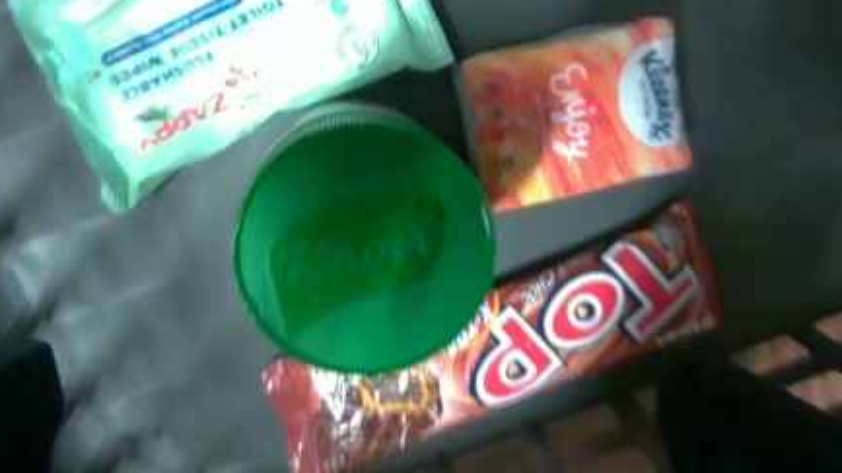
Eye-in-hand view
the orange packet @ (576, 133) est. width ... 71 mm
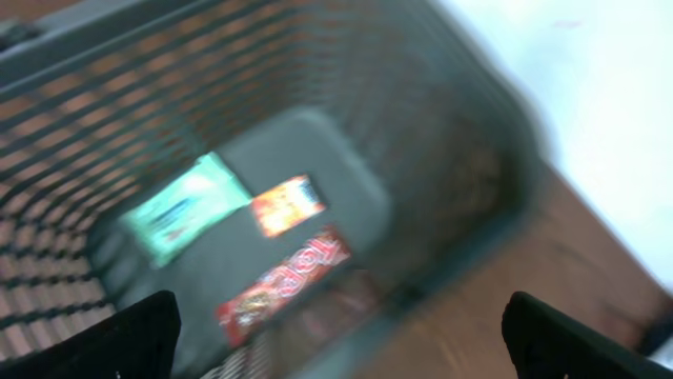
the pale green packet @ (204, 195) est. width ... 72 mm
